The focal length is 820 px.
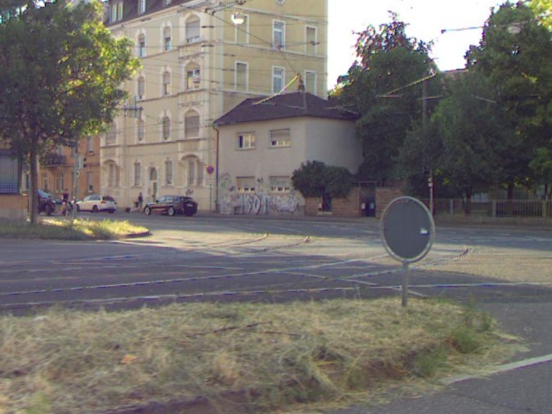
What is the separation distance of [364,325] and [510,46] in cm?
4450

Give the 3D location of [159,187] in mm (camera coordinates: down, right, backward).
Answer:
(-1518, -9510, -66017)

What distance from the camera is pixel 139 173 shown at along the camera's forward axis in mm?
67985

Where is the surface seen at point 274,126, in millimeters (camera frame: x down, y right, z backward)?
(-5281, -297, -56857)

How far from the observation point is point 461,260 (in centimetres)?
1658

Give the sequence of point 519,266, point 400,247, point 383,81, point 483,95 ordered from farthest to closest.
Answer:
point 383,81 > point 483,95 > point 519,266 > point 400,247

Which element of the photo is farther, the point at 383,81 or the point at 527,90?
the point at 383,81

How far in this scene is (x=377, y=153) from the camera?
5477 centimetres

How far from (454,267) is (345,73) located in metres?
41.3

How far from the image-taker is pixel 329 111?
56.9 meters

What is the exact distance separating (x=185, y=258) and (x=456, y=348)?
8515mm

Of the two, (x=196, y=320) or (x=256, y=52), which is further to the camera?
(x=256, y=52)

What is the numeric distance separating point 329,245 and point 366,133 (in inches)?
1404

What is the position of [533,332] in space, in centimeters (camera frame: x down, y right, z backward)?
(119, 248, -888)

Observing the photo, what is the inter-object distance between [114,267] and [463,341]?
7.08 meters

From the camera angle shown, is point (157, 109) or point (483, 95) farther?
point (157, 109)

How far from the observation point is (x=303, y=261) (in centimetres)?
1568

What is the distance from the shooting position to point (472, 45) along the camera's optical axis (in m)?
48.3

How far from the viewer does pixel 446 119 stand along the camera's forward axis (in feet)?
148

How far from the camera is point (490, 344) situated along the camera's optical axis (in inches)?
320

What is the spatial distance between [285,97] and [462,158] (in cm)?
1603

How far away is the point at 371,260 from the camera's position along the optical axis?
16218mm

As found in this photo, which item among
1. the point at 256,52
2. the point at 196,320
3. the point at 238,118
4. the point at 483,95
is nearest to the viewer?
the point at 196,320
